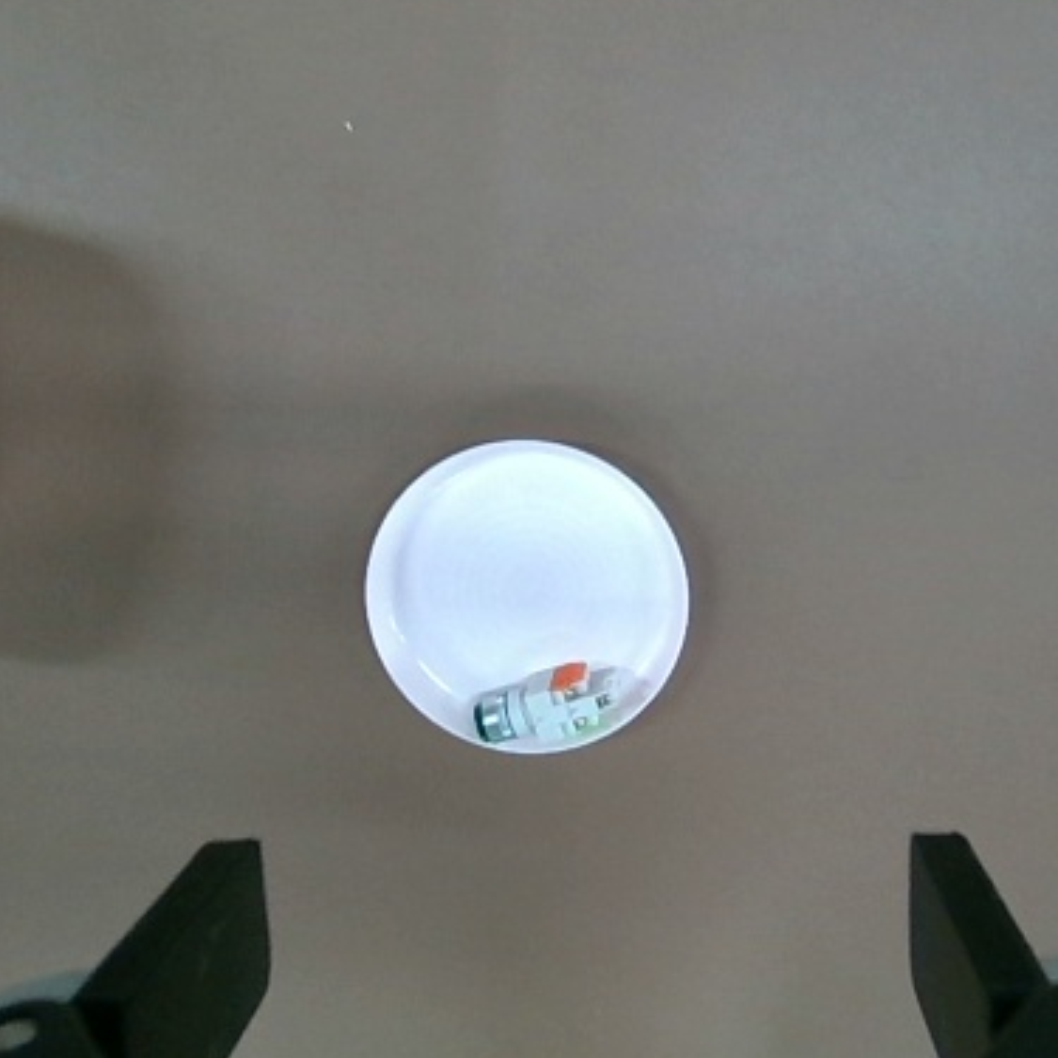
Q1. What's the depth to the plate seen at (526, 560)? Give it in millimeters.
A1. 632

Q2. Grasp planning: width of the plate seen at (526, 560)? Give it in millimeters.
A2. 182

